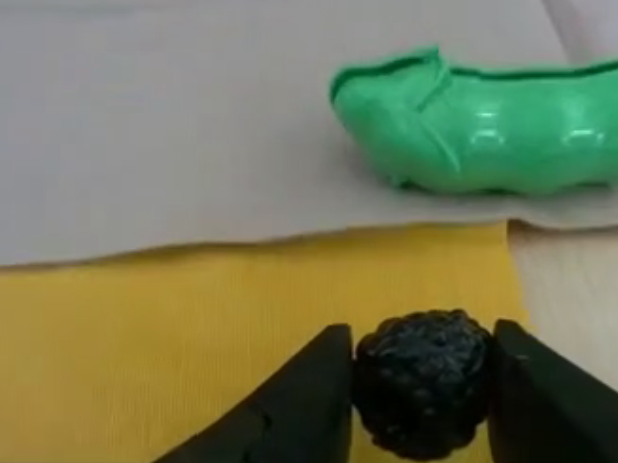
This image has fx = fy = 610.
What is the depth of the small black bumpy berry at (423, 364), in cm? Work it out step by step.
Physical span ≈ 2.4 cm
Edges: (423, 310), (423, 460)
Span in the image = 460 − 310 = 150 px
Depth = focal length × physical span ÷ span in the image = 610 × 2.4 ÷ 150 = 9.8 cm
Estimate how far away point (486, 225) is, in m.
0.149
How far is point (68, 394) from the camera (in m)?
0.119
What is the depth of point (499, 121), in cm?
13.5
